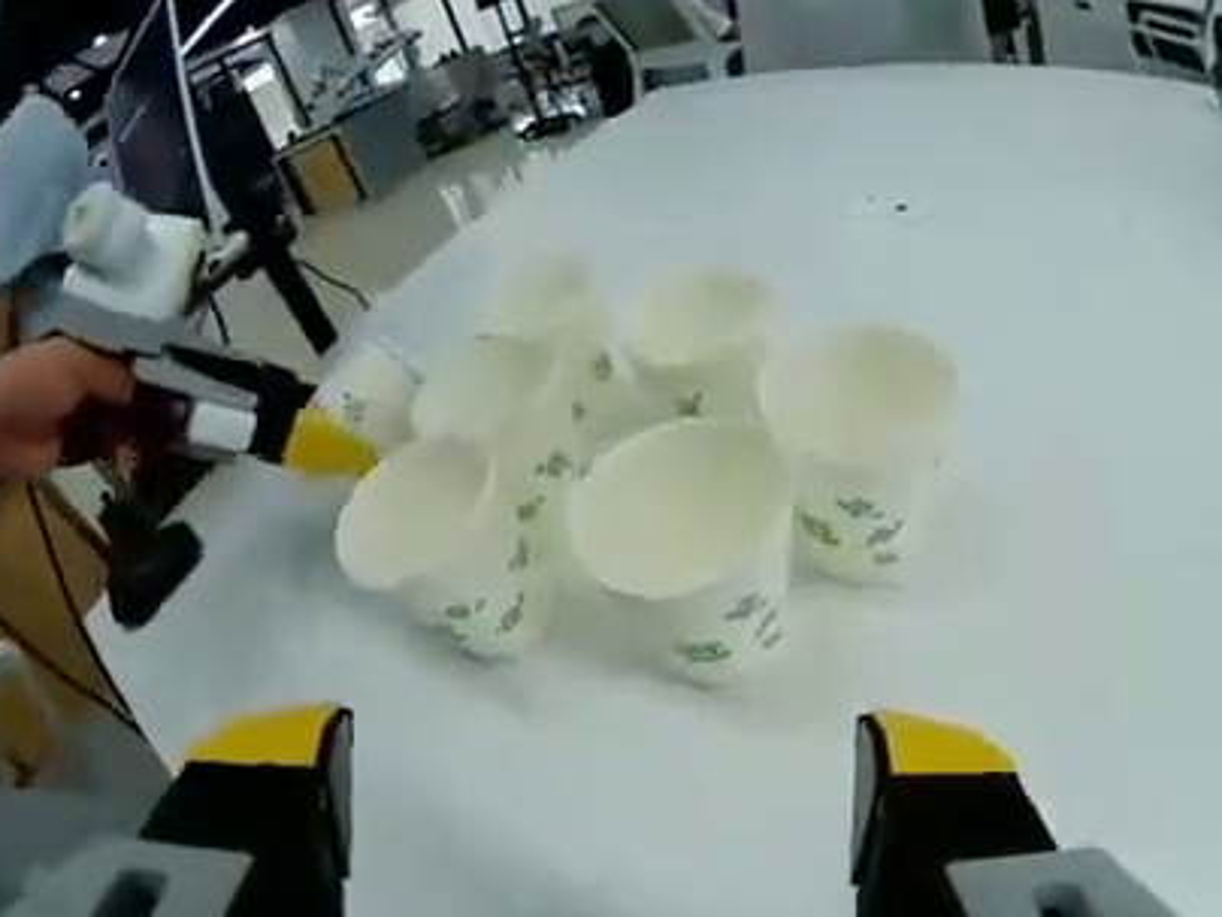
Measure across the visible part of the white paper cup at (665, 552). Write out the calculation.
Real size: about 6.6 cm
Endpoints: (576, 552), (787, 552)
Size in pixels = 787 - 576 = 211 px
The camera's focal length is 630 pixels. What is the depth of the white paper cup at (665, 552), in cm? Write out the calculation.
Distance from the camera = focal length * real size / size in pixels = 630 * 6.6 / 211 = 19.7 cm
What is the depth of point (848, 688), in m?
0.205
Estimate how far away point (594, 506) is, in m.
0.212
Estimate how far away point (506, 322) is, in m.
0.341
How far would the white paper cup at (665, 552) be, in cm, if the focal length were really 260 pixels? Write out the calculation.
Distance from the camera = focal length * real size / size in pixels = 260 * 6.6 / 211 = 8.1 cm
